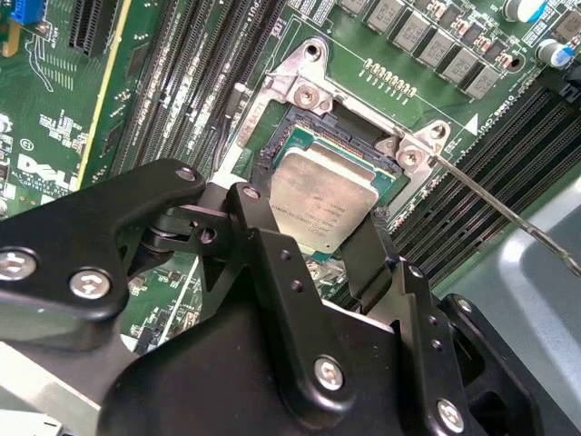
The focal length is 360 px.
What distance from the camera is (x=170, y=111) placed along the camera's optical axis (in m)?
0.133

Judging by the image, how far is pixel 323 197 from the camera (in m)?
0.143

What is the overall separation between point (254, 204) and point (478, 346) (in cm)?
7.7

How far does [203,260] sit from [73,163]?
81 millimetres

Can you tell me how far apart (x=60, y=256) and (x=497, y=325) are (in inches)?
6.34

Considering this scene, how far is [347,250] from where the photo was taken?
152 mm

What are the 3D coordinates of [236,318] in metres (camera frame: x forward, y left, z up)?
(0.074, 0.011, -0.021)

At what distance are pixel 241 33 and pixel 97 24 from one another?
0.145 ft

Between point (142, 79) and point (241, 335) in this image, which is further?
point (142, 79)

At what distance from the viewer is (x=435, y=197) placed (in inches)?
6.01

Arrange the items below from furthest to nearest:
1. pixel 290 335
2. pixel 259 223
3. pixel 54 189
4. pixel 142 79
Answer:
pixel 54 189
pixel 142 79
pixel 259 223
pixel 290 335

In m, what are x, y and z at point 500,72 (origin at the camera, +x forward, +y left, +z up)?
(0.124, -0.074, 0.050)

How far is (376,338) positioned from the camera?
0.288 feet

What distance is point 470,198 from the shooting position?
0.499 feet

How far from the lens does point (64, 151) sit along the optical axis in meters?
0.146

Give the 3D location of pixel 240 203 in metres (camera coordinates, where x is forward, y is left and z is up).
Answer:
(0.106, 0.014, 0.003)

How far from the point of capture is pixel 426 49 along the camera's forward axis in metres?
0.115

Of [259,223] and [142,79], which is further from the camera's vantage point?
[142,79]

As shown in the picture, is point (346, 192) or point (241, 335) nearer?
point (241, 335)

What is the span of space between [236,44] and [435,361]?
11.1 centimetres

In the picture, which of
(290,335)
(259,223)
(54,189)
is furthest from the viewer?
(54,189)

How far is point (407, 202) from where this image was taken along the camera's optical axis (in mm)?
154

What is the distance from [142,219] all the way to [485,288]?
0.497 feet
